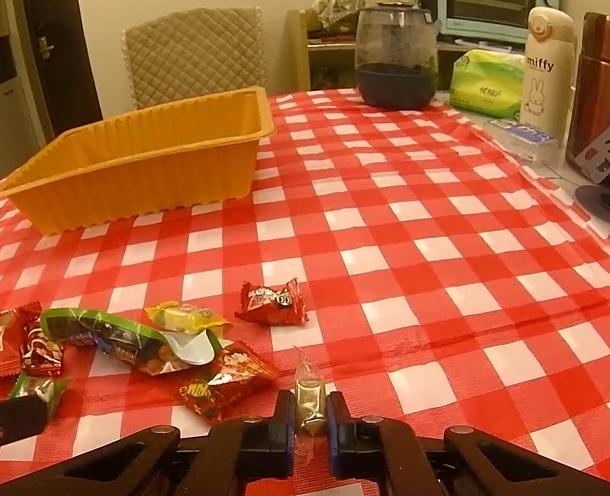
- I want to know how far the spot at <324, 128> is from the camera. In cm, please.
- 52.1 cm
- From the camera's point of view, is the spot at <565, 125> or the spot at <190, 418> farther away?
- The spot at <565, 125>
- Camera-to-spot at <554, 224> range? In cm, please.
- 30.5 cm
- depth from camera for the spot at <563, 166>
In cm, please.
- 41.9 cm
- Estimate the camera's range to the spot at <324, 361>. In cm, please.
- 20.9 cm
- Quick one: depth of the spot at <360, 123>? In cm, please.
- 53.6 cm
